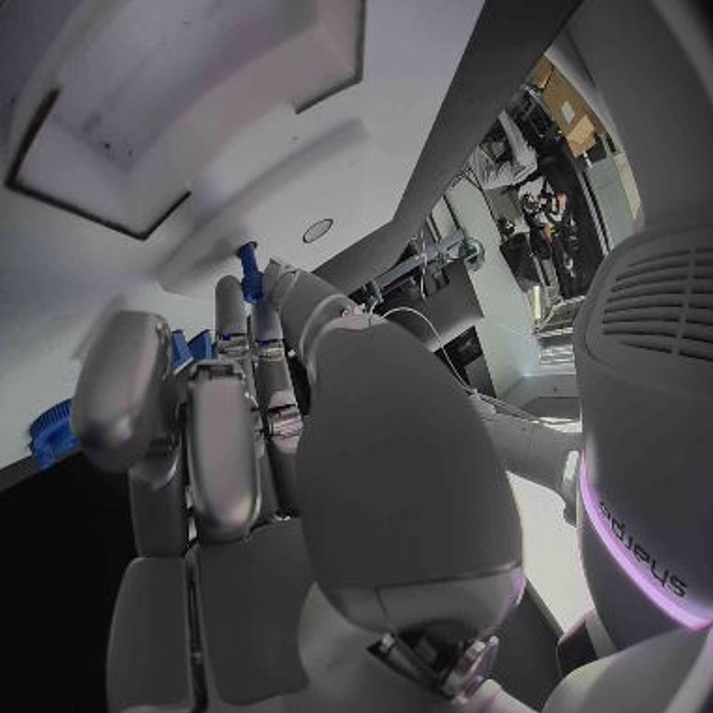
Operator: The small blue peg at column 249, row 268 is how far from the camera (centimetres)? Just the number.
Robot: 11.4
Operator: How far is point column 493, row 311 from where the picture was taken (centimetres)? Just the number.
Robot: 304.6
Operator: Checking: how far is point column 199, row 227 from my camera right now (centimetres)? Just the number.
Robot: 8.6
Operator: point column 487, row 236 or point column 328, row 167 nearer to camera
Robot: point column 328, row 167
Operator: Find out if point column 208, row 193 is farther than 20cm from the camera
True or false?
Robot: False
